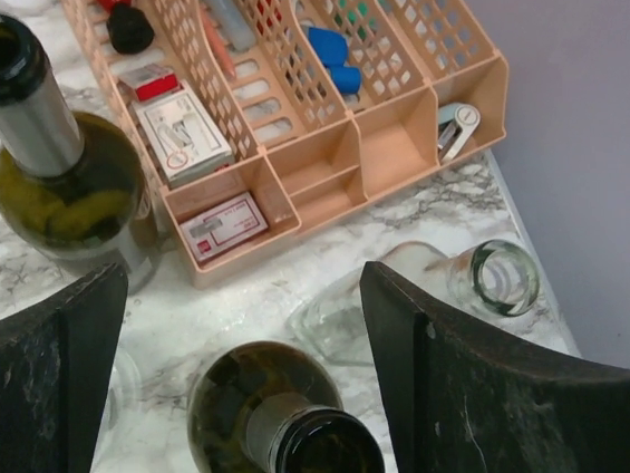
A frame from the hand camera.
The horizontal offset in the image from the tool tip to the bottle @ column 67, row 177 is 3.1 inches to the left.
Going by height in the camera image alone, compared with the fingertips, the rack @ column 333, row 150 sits higher.
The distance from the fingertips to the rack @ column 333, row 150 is 11.7 inches.
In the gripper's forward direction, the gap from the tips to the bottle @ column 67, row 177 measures 2.6 inches.
